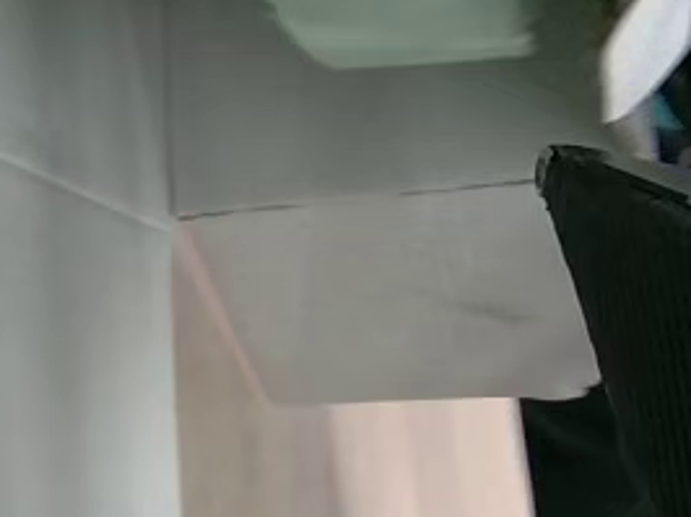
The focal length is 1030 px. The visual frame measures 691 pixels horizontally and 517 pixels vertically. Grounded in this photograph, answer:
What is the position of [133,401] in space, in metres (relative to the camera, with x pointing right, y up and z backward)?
(-0.034, -0.023, -0.167)

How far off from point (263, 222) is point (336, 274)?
0.019 m

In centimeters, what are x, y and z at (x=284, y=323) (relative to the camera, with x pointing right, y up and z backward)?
(-1.3, -1.3, -21.7)

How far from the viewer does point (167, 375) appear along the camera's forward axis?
18.1cm

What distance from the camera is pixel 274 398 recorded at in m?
0.240

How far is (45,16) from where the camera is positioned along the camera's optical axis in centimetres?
14.7

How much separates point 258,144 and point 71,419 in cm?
6.6

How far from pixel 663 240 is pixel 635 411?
16mm

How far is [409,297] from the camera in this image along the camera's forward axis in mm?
206

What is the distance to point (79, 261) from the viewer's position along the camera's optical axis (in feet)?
0.498

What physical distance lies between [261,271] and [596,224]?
0.112 meters

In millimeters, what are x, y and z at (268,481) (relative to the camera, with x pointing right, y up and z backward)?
(-17, -48, -231)

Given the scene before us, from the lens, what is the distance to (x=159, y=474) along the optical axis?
175 millimetres

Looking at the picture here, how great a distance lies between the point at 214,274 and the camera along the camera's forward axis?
20.4cm

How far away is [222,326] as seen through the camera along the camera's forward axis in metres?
0.211

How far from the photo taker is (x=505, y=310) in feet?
0.672
